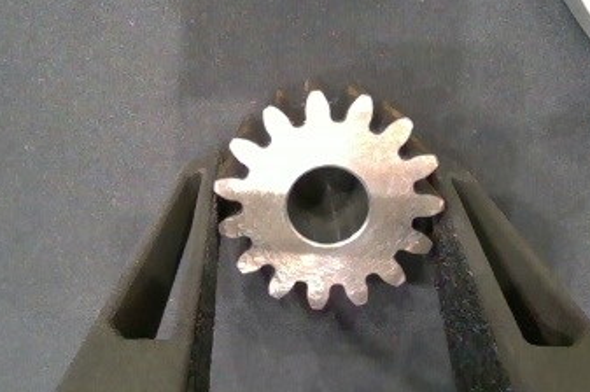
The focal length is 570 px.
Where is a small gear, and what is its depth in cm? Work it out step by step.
Position in the image: (326, 195)
Opposite edges: (314, 91), (340, 285)
Size in the image = √((340 - 314)² + (285 - 91)²) = 196 px
Actual size ≈ 4.0 cm
Distance = focal length × actual size / size in the image = 570 × 4.0 / 196 = 11.6 cm
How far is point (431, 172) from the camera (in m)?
0.119
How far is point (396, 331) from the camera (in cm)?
14.0
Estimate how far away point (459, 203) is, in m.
0.107
